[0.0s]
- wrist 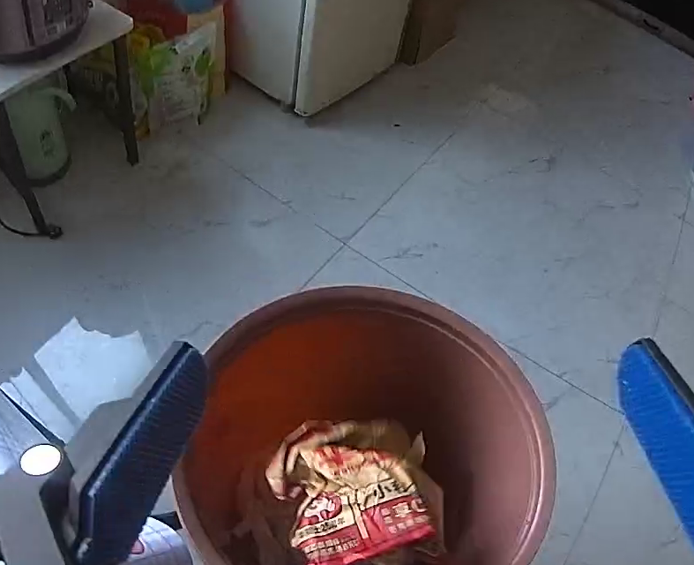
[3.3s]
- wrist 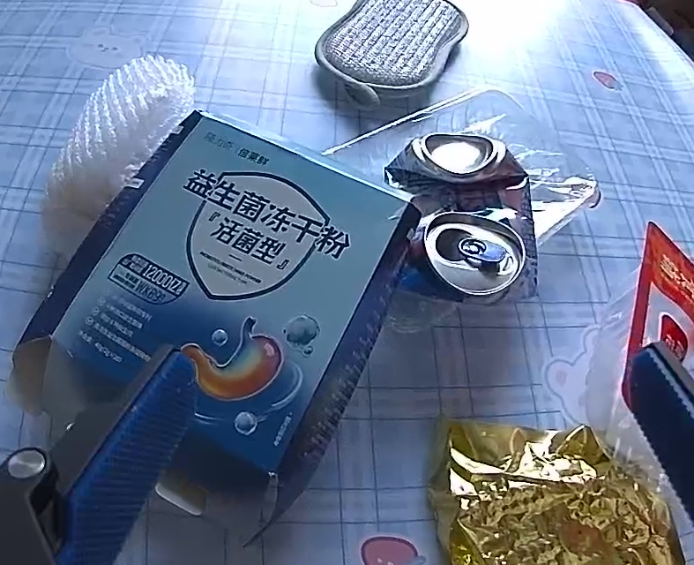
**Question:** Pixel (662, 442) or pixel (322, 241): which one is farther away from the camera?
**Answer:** Pixel (322, 241).

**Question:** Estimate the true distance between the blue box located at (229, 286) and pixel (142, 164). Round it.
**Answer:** That's roughly 8 centimeters.

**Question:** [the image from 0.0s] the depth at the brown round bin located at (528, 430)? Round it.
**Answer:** Around 37 centimeters.

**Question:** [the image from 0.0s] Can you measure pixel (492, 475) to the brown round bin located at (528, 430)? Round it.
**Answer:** It's about 6 centimeters.

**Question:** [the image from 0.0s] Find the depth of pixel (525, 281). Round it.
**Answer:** That's 132 centimeters.

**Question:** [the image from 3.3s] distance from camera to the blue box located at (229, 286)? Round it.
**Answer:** The camera is 22 centimeters from the blue box located at (229, 286).

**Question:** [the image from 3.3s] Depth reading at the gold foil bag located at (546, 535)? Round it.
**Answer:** Somewhere near 22 centimeters.

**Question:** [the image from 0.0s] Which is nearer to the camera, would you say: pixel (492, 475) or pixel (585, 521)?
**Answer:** Pixel (492, 475), it seems.

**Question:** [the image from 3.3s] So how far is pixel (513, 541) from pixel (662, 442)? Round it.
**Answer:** About 15 centimeters.

